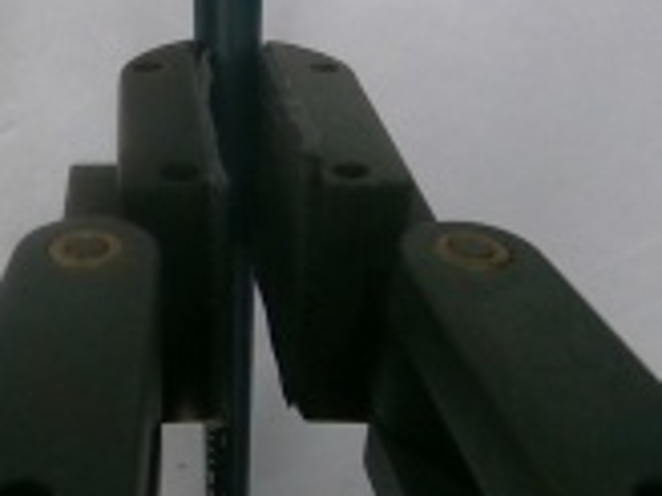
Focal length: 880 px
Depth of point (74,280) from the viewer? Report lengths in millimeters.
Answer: 72 millimeters
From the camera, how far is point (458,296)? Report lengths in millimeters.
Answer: 77 millimeters
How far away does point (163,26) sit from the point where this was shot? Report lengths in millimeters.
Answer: 136 millimeters
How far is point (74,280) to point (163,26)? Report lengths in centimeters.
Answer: 7.5 centimeters
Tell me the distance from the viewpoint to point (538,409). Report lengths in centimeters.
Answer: 6.5 centimeters
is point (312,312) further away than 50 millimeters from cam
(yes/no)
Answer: yes
